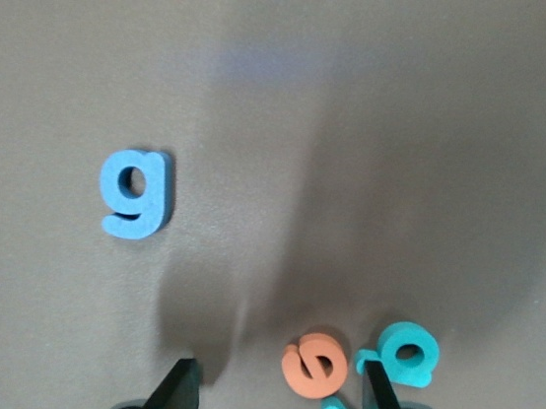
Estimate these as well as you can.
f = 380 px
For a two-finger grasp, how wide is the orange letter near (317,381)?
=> About 0.026 metres.
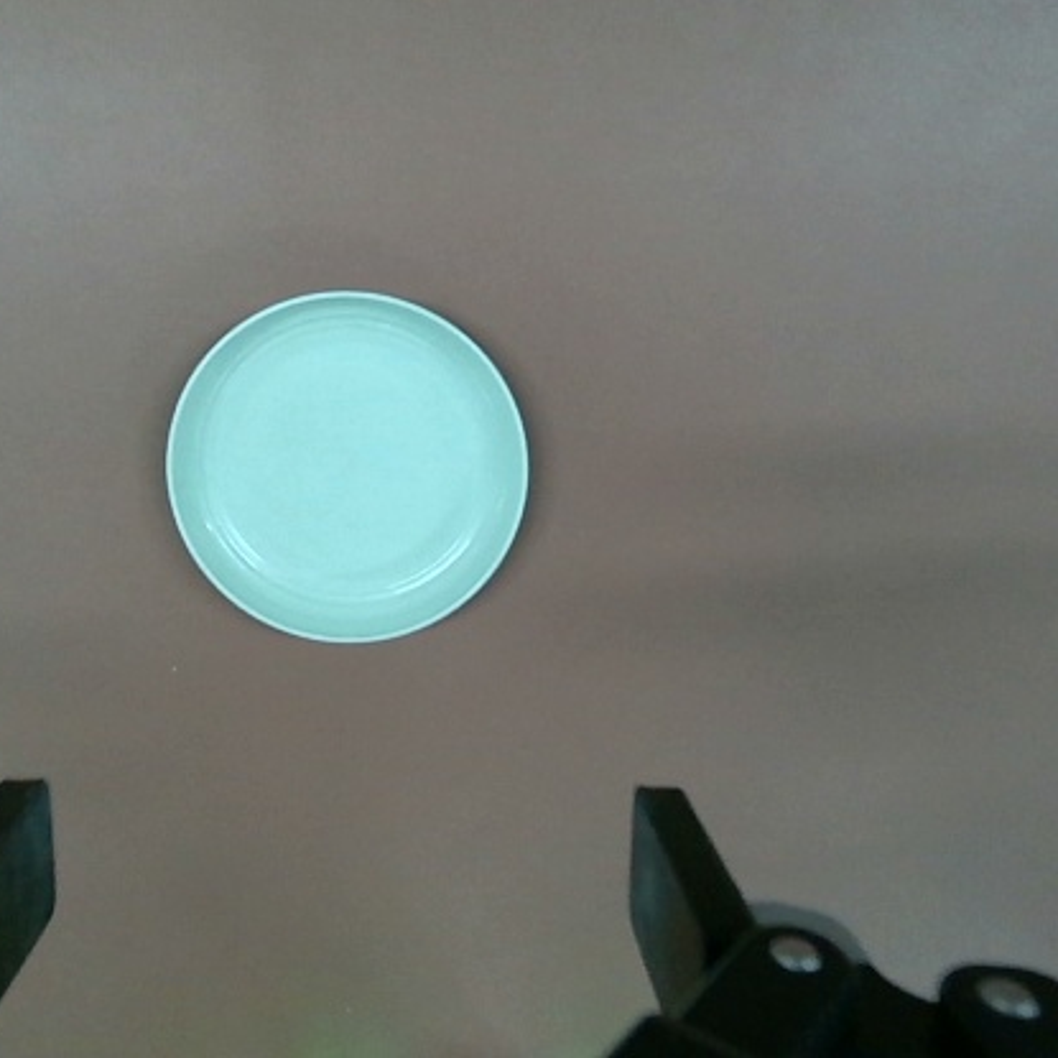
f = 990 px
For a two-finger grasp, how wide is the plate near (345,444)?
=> About 0.199 metres.
